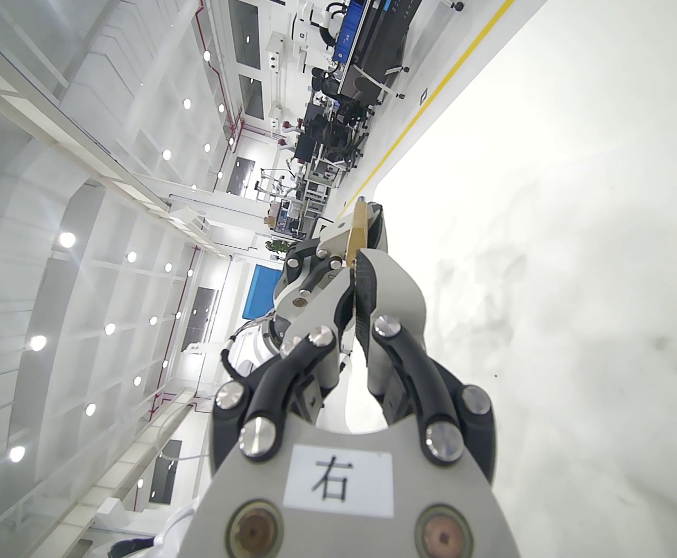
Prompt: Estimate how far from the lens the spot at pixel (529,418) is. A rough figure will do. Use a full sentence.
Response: The z-distance from the camera to the spot at pixel (529,418) is 0.2 metres.

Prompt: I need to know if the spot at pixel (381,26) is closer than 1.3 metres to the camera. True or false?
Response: false

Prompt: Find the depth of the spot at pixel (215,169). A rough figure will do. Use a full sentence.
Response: The picture puts the spot at pixel (215,169) at a depth of 5.8 metres.

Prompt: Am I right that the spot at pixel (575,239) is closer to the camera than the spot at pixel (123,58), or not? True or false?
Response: true

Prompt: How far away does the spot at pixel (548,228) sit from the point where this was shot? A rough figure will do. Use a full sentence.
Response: From the viewpoint of this photo, the spot at pixel (548,228) is 0.2 metres away.

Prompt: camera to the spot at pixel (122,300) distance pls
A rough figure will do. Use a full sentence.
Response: In camera coordinates, the spot at pixel (122,300) has a depth of 4.0 metres.

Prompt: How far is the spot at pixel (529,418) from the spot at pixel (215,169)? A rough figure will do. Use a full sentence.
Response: The actual distance between the spot at pixel (529,418) and the spot at pixel (215,169) is close to 6.9 metres.

